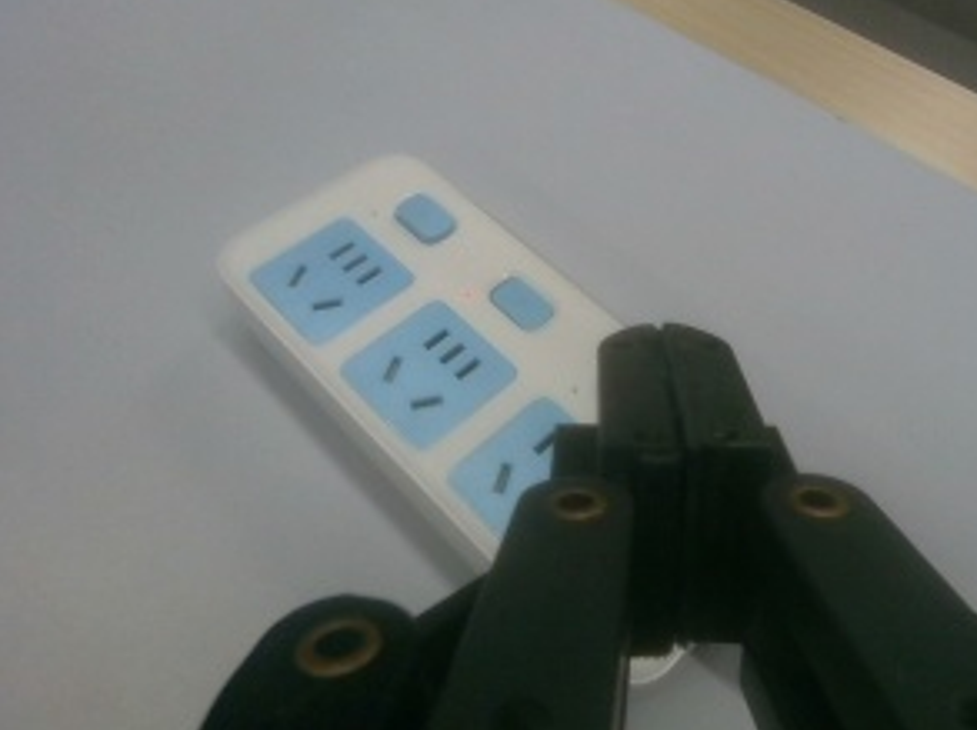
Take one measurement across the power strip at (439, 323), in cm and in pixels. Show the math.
Real span ≈ 7.1 cm
Opposite edges: (341, 421), (518, 245)
Span in the image = sqrt((518 - 341)^2 + (421 - 245)^2) = 250 px
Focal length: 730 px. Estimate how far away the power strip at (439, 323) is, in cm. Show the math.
Distance from the camera = focal length * real span / span in the image = 730 * 7.1 / 250 = 20.7 cm
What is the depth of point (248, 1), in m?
0.316
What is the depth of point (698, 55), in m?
0.325
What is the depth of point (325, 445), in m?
0.207
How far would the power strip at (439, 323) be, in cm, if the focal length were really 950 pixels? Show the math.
Distance from the camera = focal length * real span / span in the image = 950 * 7.1 / 250 = 27.0 cm
